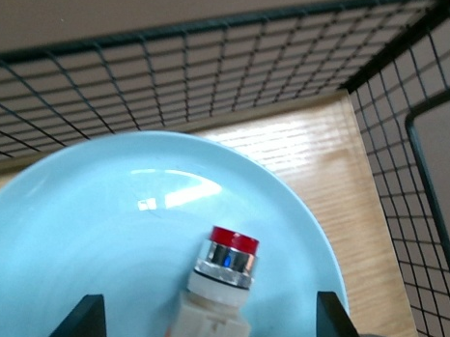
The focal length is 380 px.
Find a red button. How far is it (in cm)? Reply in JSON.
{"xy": [210, 321], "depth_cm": 18.1}
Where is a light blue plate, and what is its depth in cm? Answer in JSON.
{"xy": [48, 243], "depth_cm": 19.6}
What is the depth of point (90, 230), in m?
0.20
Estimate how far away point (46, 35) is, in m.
0.37
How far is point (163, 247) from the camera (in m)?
0.21
